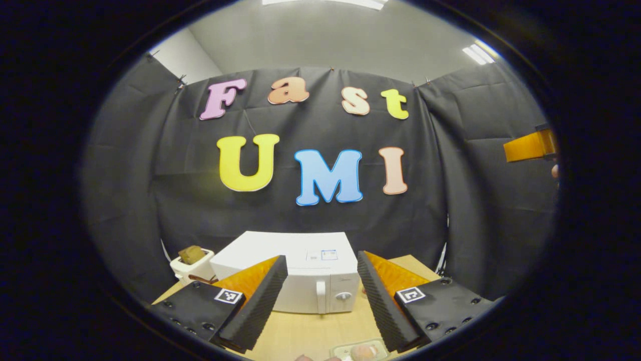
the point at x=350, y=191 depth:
86.5 centimeters
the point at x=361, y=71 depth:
95.6 centimeters
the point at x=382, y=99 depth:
94.6 centimeters
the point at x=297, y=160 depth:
82.1 centimeters
